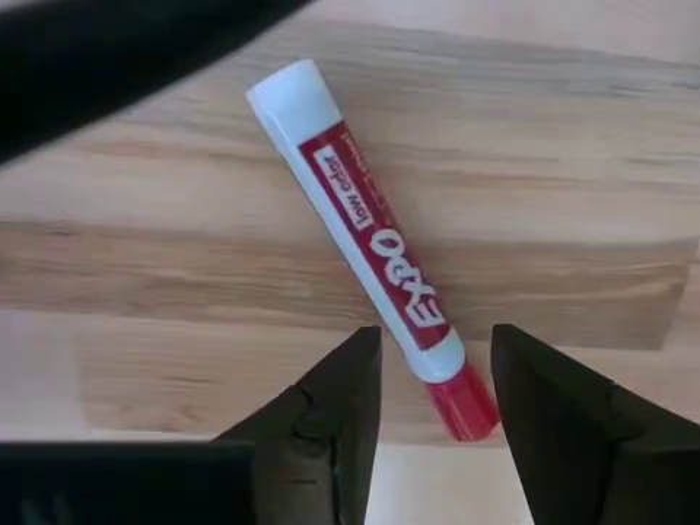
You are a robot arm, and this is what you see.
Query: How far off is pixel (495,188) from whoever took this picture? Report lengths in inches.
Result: Somewhere near 5.2 inches.
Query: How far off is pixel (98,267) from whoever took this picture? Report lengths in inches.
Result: Somewhere near 5.7 inches.
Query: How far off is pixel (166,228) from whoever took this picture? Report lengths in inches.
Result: Somewhere near 5.5 inches.
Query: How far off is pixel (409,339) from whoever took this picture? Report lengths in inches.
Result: Somewhere near 5.2 inches.
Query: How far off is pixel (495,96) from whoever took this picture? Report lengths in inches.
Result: Somewhere near 4.8 inches.
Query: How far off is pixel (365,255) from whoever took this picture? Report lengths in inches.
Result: Somewhere near 4.8 inches.
